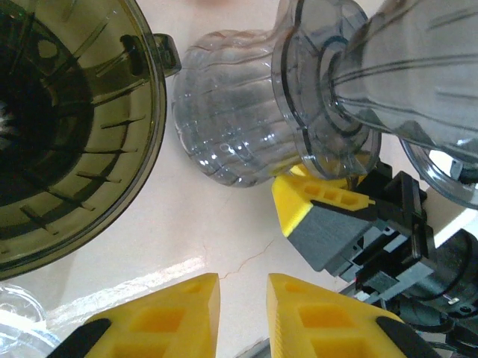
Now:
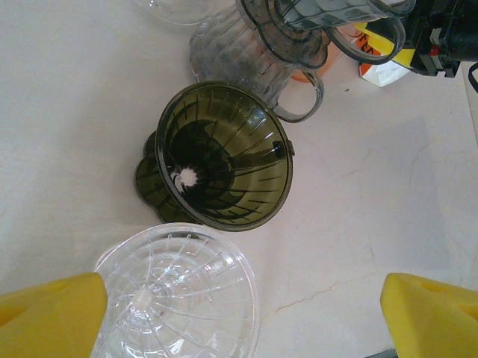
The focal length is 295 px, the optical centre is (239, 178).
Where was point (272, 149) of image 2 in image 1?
[123, 55]
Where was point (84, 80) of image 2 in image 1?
out of view
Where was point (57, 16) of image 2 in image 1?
out of view
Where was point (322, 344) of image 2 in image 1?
[255, 318]
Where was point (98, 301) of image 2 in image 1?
on the gripper
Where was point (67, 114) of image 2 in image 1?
out of view
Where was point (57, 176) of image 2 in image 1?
out of view
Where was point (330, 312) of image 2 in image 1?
[265, 278]
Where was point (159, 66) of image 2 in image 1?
out of view
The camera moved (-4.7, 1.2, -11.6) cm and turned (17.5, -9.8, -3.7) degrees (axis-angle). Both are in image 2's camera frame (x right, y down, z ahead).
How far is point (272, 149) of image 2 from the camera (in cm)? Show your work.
Same point in image 1: (123, 55)
Lens distortion: small
With the camera's turn undone = (123, 55) rotated by (-17.5, 9.8, 3.7) degrees = (189, 150)
Shift in x = 189 - 272 = -83 px
Pixels from centre = 189 - 239 = -50 px
Depth = (focal length · move right - pixels from centre · move ahead) / shift = (295 · (-4.7) - (-50) · (-11.6)) / (-83) = (-1386.5 - 580) / (-83) = -1966.5 / (-83) = 23.7 cm
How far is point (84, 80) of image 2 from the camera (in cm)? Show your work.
Same point in image 1: out of view, so can't triangulate
Estimated depth ≈ 23.6 cm
